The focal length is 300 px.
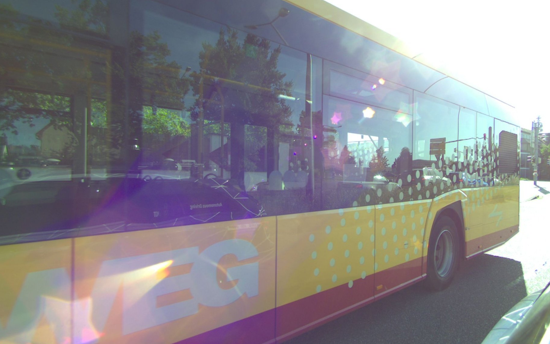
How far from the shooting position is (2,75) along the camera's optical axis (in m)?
2.93

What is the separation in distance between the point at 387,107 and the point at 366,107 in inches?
115

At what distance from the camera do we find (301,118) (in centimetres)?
550

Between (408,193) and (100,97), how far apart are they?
3787mm

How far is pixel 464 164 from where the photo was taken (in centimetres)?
500

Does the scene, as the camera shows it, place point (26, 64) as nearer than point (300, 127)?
Yes

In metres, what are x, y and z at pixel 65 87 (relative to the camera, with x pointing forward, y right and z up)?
(3.28, -2.32, 0.90)

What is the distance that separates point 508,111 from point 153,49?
616 cm

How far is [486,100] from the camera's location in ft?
15.5

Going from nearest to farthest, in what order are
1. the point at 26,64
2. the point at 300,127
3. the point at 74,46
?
the point at 74,46
the point at 26,64
the point at 300,127

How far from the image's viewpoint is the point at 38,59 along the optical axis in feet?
9.32

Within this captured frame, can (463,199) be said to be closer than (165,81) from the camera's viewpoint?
No

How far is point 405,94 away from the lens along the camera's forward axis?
10.9 feet

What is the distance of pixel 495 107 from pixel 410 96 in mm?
2915

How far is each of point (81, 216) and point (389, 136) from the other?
6.41 meters

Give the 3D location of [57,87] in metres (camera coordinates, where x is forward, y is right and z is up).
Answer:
(3.28, -2.40, 0.90)

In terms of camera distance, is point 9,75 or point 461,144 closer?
point 9,75

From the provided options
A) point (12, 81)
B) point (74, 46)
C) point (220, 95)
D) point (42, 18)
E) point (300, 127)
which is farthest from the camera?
point (300, 127)

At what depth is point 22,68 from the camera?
2.69 meters

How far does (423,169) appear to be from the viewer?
384 centimetres

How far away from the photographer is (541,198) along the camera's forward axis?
17198mm

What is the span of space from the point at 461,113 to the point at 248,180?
14.9 ft

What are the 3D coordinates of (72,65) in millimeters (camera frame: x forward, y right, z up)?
(2999, -2052, 1032)
